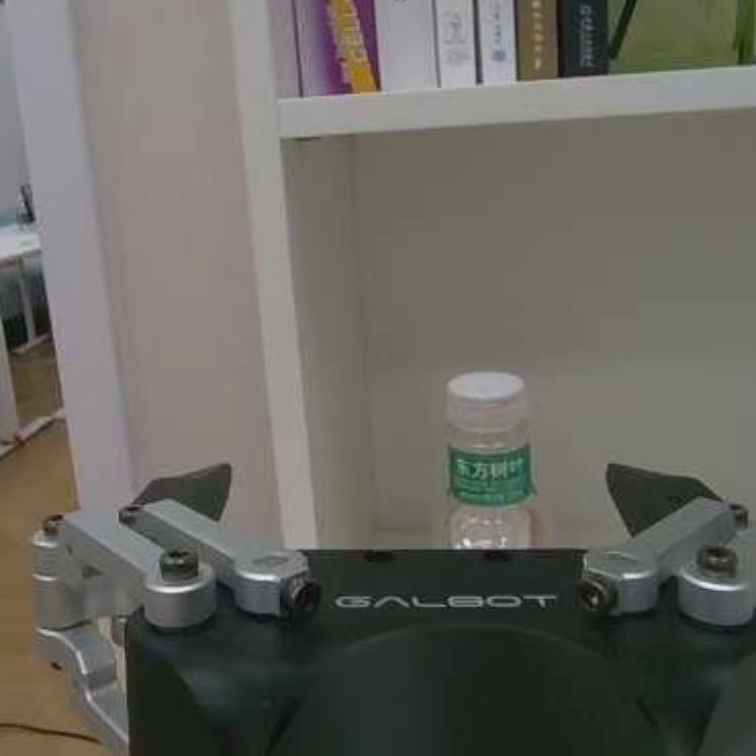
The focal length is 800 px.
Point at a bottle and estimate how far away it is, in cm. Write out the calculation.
Position in the image: (491, 487)
Opposite edges: (449, 461), (530, 460)
Apparent size = sqrt((530 - 449)^2 + (461 - 460)^2) = 81 px
Real size: about 4.0 cm
Distance = focal length * real size / apparent size = 800 * 4.0 / 81 = 39.5 cm
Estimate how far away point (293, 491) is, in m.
0.409
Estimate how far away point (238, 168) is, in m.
0.623
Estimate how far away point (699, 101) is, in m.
0.353
